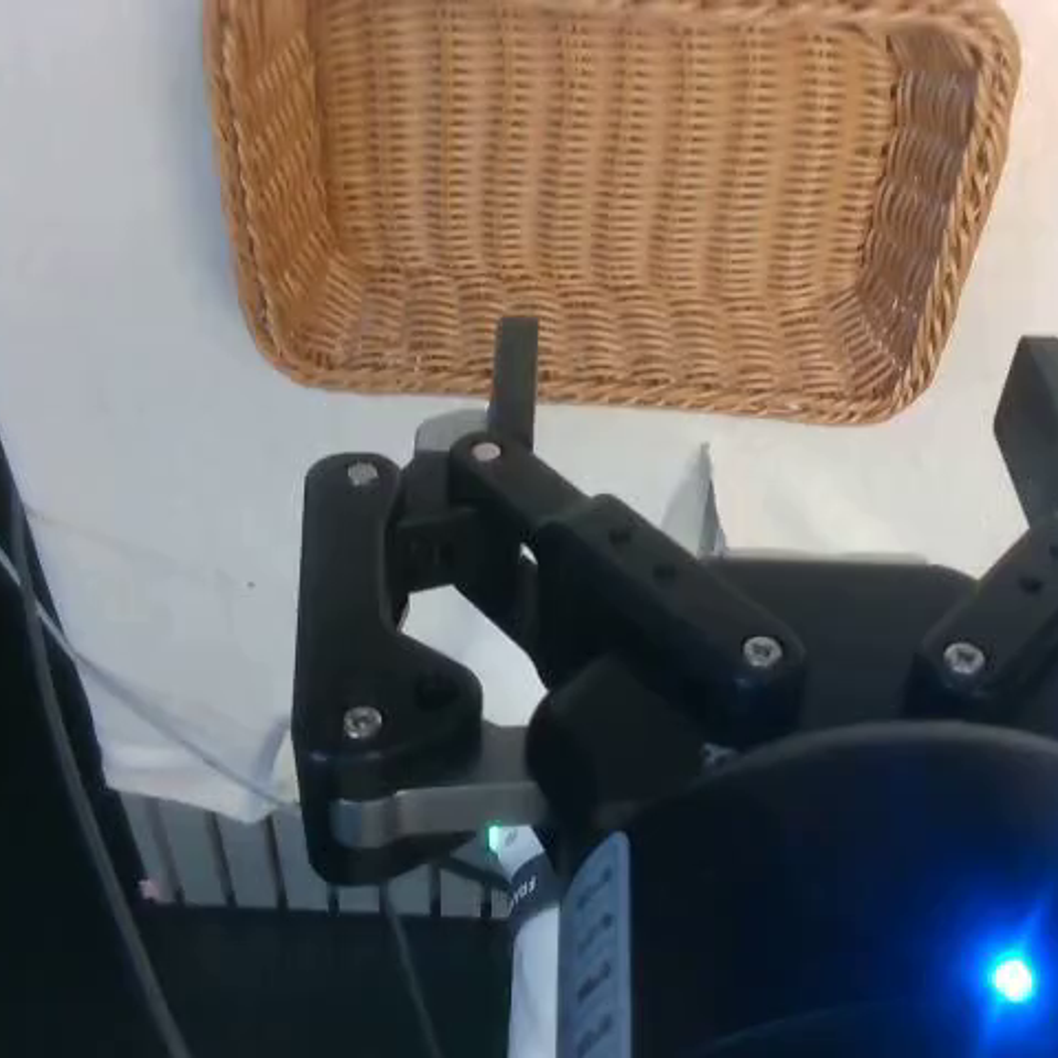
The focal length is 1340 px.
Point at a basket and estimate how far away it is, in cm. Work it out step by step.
Pixel: (732, 197)
Opposite edges: (228, 211), (986, 211)
Size in pixels = 986 - 228 = 758 px
Real size ≈ 30.0 cm
Depth = focal length × real size / size in pixels = 1340 × 30.0 / 758 = 53.0 cm
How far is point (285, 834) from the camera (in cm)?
99.0
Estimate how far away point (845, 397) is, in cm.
60.6
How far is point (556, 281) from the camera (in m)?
0.614
